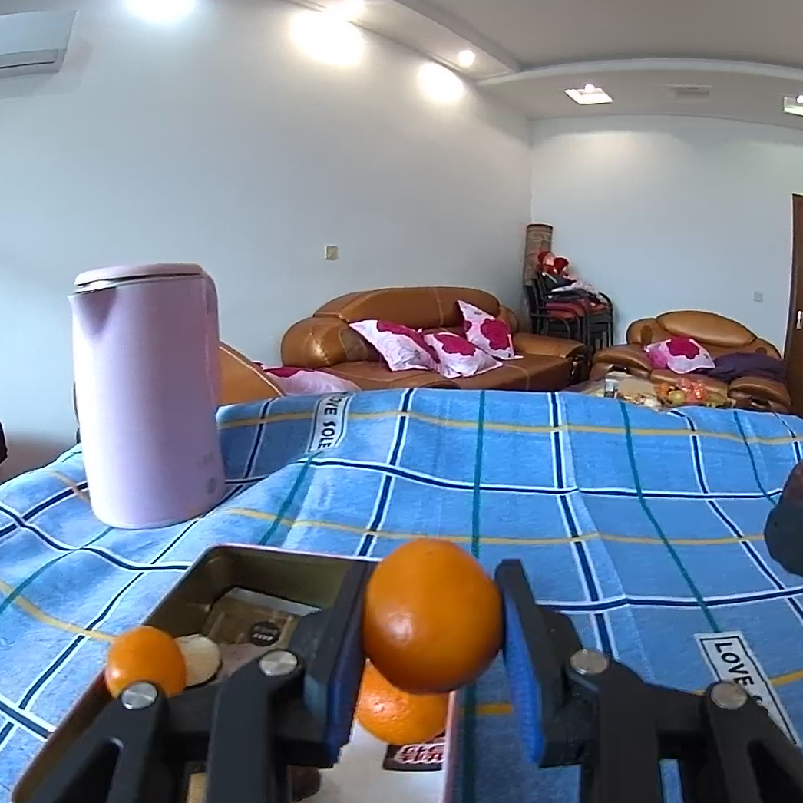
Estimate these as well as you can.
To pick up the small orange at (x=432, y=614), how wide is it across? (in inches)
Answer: about 1.2 inches
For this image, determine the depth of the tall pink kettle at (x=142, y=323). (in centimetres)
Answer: about 29.4 centimetres
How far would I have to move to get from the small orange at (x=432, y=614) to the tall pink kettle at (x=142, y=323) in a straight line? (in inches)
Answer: about 12.8 inches
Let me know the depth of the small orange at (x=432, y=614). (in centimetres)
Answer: about 9.4 centimetres
